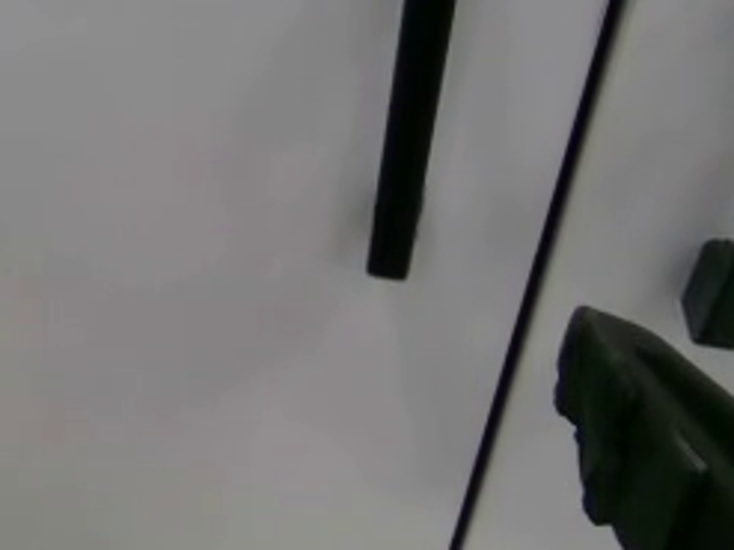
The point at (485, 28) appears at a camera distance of 9.2 inches.
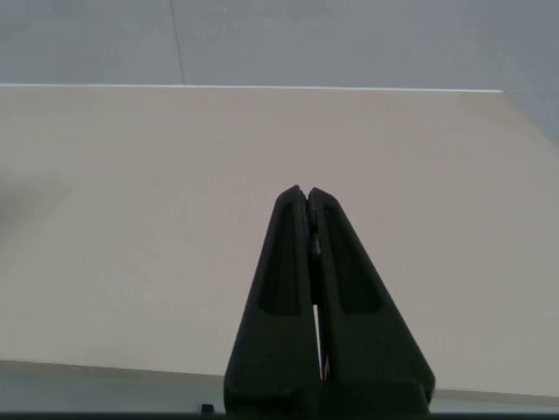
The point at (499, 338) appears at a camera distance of 12.3 inches.
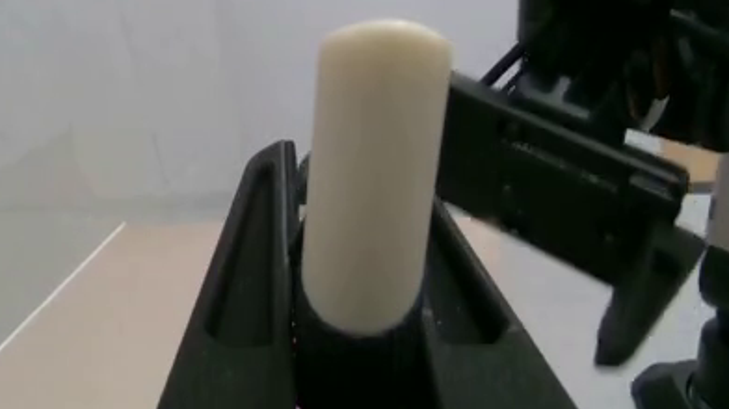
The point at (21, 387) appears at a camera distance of 24.7 inches.
